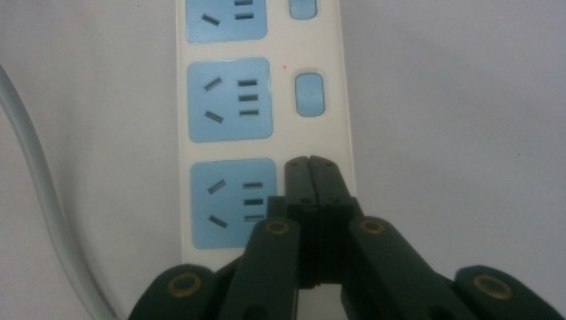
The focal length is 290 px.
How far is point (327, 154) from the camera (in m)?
0.115
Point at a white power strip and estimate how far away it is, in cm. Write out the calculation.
Location: (264, 116)
Edges: (178, 135), (348, 130)
Apparent size = sqrt((348 - 178)^2 + (135 - 130)^2) = 170 px
Real size ≈ 6.8 cm
Distance from the camera = focal length * real size / apparent size = 290 * 6.8 / 170 = 11.6 cm
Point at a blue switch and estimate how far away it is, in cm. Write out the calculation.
Location: (309, 87)
Edges: (308, 73), (311, 116)
Apparent size = sqrt((311 - 308)^2 + (116 - 73)^2) = 43 px
Real size ≈ 1.8 cm
Distance from the camera = focal length * real size / apparent size = 290 * 1.8 / 43 = 12.1 cm
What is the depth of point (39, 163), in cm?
13.9
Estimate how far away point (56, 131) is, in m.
0.149
